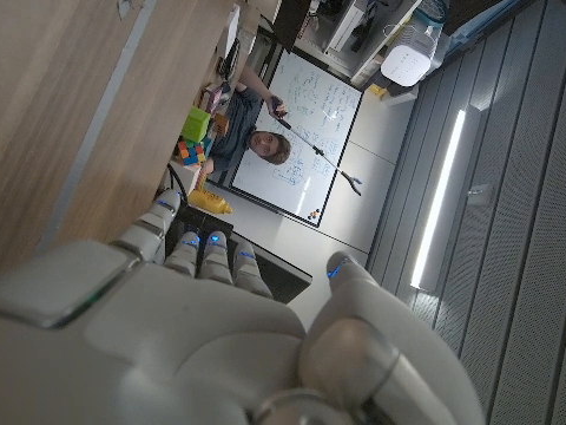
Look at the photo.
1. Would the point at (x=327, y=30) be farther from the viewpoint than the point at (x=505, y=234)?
yes
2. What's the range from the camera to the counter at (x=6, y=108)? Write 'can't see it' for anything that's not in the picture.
approx. 14 cm
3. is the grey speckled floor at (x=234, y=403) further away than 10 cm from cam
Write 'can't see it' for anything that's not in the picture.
can't see it
